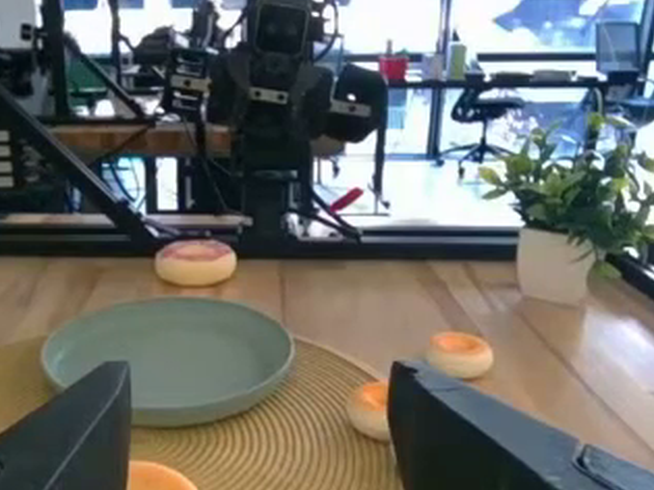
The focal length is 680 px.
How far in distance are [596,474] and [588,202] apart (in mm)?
594

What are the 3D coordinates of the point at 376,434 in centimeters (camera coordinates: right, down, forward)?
(2.9, 11.6, 41.7)

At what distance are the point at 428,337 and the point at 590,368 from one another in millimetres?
121

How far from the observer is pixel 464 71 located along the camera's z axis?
4.644m

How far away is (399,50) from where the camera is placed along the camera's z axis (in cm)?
473.0

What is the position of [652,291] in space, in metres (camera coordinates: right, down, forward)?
(0.305, 0.046, 0.699)

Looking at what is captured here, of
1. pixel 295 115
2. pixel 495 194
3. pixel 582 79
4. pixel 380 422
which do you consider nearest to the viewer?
pixel 380 422

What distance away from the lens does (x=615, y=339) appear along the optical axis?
60.0 cm

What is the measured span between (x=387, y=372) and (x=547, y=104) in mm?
4376

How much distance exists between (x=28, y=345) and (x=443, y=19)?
4.497 metres

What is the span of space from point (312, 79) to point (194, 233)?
25.1 centimetres

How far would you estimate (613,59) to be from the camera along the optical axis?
4.501 m

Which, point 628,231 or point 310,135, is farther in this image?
point 628,231

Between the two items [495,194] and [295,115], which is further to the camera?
[495,194]

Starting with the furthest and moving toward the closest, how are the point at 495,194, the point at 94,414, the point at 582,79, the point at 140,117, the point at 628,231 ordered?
the point at 582,79, the point at 140,117, the point at 495,194, the point at 628,231, the point at 94,414

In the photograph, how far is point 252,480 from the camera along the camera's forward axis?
1.224 feet

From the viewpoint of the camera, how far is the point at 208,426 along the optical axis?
0.421 meters

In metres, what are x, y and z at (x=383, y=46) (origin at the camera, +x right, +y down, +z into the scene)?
(0.352, -1.327, 4.752)

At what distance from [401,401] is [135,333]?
1.499 ft

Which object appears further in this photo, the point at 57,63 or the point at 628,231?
the point at 57,63

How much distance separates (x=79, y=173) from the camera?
0.708 m

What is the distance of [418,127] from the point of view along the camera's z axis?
4.761 meters

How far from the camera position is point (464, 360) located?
506 millimetres
